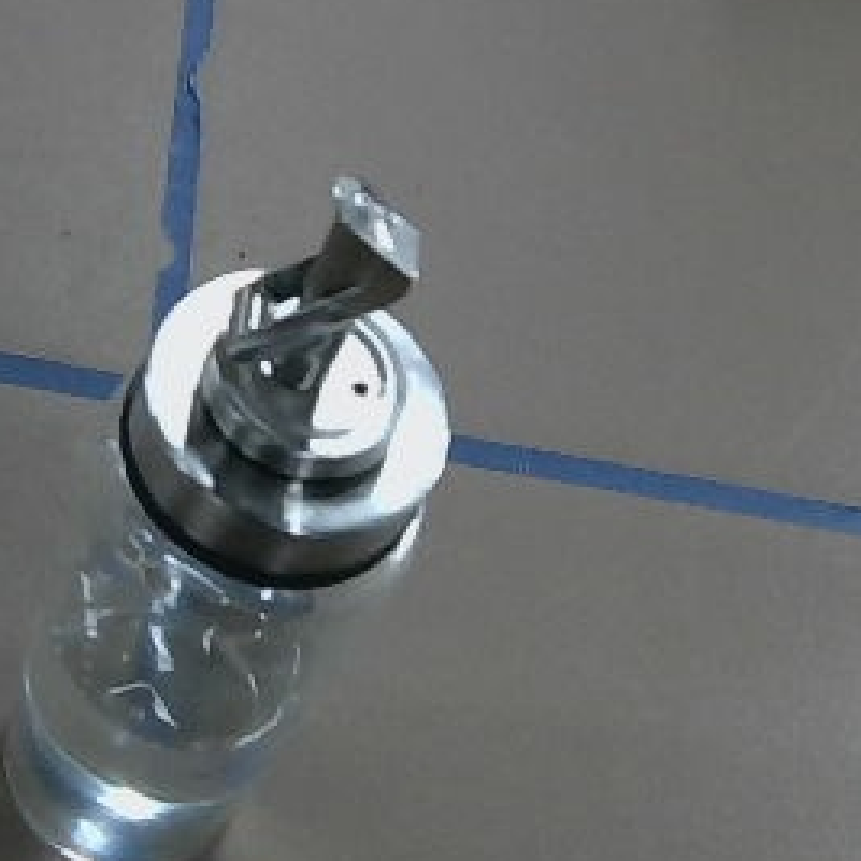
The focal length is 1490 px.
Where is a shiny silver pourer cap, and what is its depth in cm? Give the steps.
Location: (288, 417)
Edge pixels: (216, 281), (404, 531)
Span in the image = sqrt((404 - 216)^2 + (531 - 281)^2) = 313 px
Physical span: about 5.2 cm
Distance = focal length * physical span / span in the image = 1490 * 5.2 / 313 = 24.8 cm
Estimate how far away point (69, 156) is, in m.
0.468
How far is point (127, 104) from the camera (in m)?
0.486
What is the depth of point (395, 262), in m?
0.205
